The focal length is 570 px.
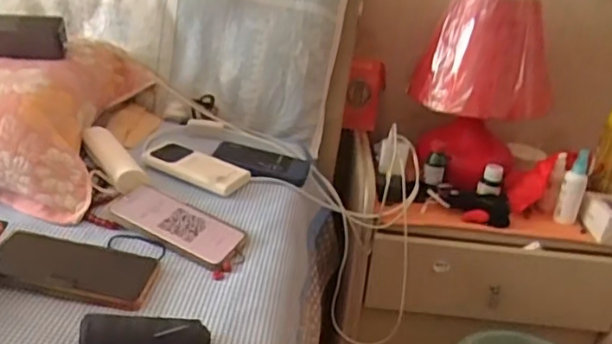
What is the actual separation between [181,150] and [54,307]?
0.34 metres

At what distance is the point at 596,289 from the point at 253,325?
0.69 meters

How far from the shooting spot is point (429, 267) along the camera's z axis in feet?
3.17

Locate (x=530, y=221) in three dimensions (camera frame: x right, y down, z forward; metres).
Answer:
(0.387, 0.086, 0.992)

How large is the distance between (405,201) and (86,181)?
1.708 ft

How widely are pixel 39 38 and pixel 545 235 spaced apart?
0.84 metres

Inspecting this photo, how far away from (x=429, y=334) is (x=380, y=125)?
55.6 centimetres

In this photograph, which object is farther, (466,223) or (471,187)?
(471,187)

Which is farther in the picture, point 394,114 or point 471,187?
point 394,114

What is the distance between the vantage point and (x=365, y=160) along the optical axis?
3.394 feet

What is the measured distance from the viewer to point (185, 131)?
36.20 inches

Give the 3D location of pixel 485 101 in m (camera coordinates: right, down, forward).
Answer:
(0.307, -0.121, 0.984)

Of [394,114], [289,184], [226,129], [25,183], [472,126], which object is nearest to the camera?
[25,183]

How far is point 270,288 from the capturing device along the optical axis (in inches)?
24.97

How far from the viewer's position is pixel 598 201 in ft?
3.30

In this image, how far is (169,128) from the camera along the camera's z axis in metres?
0.91

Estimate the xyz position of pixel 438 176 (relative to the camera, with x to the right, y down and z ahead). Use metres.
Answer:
(0.245, 0.009, 1.058)

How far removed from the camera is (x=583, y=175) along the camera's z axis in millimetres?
966

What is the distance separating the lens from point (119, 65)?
37.02 inches

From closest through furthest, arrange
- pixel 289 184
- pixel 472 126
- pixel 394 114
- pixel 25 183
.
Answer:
pixel 25 183 → pixel 289 184 → pixel 472 126 → pixel 394 114

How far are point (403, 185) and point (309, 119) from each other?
8.63 inches

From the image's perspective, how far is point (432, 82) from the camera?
1.01 metres

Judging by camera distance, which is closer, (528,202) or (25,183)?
(25,183)
